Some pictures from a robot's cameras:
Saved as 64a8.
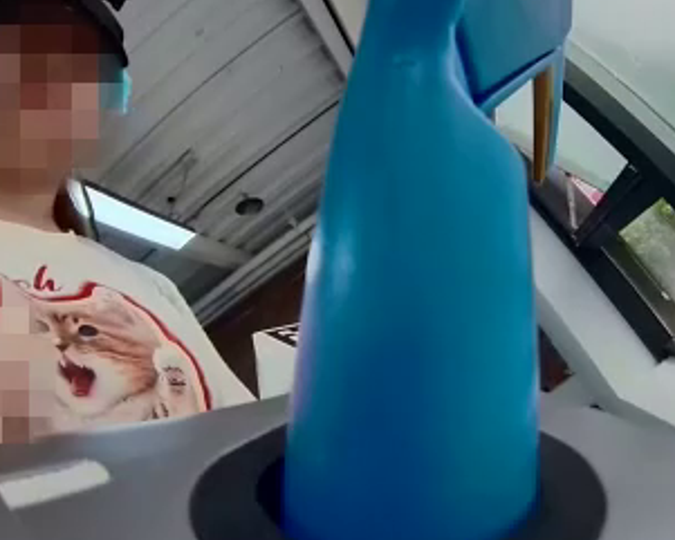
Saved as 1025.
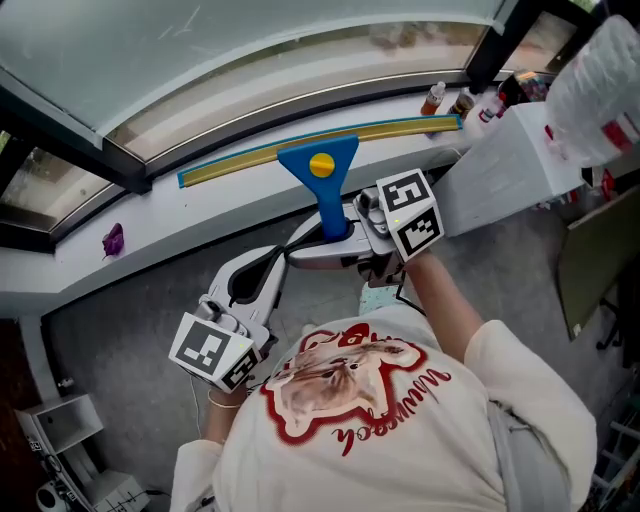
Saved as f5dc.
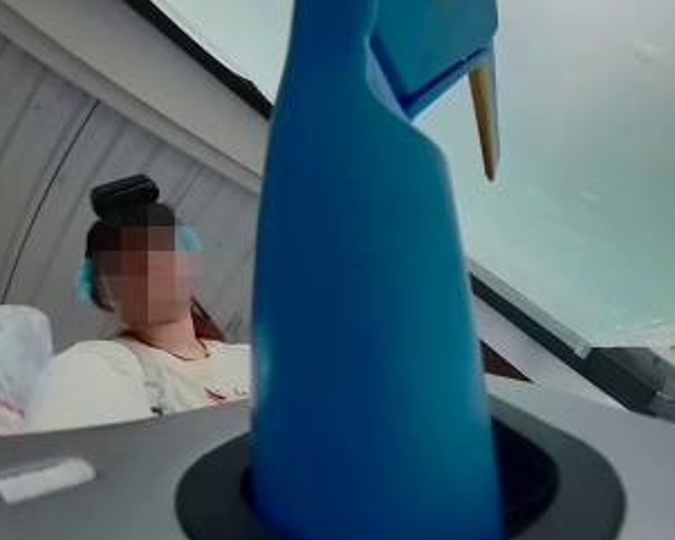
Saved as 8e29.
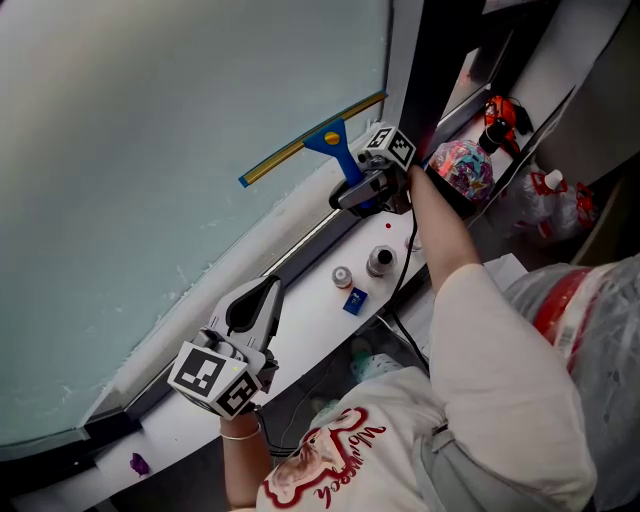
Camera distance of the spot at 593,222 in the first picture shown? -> 103.9 cm
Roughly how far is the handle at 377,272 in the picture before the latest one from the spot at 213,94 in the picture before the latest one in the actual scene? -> 179.7 cm
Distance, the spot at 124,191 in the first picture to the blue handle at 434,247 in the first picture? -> 260.3 cm
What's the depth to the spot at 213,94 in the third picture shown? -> 152.1 cm
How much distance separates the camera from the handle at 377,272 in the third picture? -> 5.6 cm
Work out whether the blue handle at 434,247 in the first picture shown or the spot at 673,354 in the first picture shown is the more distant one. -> the spot at 673,354 in the first picture shown
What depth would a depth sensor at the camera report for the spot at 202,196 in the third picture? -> 215.4 cm
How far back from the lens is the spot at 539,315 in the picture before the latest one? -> 119.1 cm
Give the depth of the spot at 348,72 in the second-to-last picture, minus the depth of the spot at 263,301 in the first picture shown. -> -330.6 cm
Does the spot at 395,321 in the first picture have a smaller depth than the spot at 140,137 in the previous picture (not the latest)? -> yes
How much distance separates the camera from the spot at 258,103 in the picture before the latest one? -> 168.5 cm
